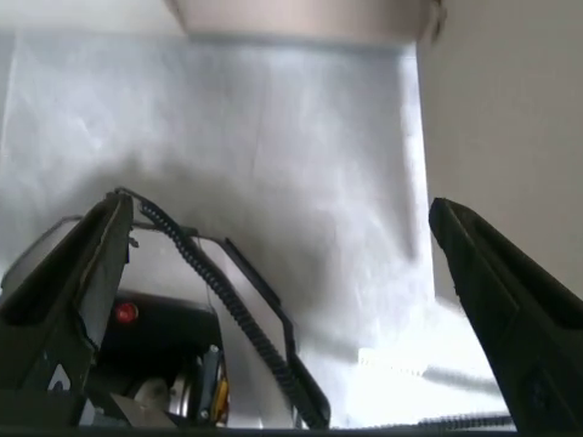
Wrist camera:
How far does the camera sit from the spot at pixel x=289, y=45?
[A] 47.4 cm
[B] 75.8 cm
[B]

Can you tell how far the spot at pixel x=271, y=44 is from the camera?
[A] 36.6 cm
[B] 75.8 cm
[B]

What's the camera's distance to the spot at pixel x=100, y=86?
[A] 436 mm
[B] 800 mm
[B]

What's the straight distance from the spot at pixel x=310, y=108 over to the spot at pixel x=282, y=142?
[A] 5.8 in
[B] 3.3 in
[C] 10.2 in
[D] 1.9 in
[B]

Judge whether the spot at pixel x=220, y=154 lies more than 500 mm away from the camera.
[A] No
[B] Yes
[B]

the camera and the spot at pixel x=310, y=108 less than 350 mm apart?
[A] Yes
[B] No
[B]

